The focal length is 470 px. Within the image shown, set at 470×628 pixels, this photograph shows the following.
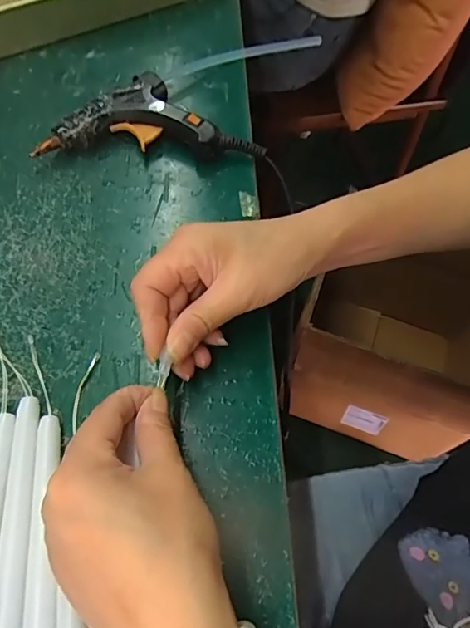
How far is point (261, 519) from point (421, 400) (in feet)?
2.043

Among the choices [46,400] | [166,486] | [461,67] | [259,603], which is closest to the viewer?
[166,486]

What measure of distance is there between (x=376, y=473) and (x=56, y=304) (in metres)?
0.348

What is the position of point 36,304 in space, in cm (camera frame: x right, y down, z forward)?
(-13.1, -0.6, 30.6)

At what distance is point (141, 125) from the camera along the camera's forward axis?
14.66 inches

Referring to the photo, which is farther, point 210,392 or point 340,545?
point 340,545

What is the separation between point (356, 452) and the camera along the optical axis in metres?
1.051

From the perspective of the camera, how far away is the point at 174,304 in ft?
0.875

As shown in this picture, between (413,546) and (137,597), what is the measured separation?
0.278 meters

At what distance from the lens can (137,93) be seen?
378mm

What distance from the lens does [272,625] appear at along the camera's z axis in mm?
223

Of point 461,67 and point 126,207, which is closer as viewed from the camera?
point 126,207

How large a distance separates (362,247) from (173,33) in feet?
1.045

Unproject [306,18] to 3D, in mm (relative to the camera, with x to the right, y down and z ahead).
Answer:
(124, -513, 819)

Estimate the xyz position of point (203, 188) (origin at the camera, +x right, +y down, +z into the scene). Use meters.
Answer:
(-0.025, -0.097, 0.360)

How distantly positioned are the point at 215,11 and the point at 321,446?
860mm

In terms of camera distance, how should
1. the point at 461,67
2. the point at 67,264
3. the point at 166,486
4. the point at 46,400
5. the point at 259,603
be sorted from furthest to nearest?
the point at 461,67 → the point at 67,264 → the point at 46,400 → the point at 259,603 → the point at 166,486

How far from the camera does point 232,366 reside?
286 mm

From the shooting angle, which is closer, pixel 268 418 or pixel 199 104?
pixel 268 418

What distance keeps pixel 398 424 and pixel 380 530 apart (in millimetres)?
512

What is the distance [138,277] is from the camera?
25.2 cm

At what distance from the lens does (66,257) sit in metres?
0.325

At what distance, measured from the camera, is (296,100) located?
0.955 m
